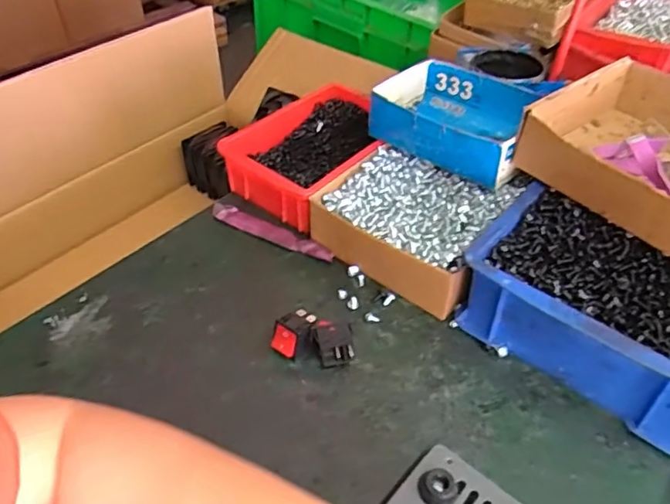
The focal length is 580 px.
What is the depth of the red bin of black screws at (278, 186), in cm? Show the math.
Edges: (347, 87), (253, 203)
Actual size ≈ 16.5 cm
Size in the image = √((347 - 253)² + (203 - 87)²) = 149 px
Distance = focal length · actual size / size in the image = 580 · 16.5 / 149 = 64.2 cm
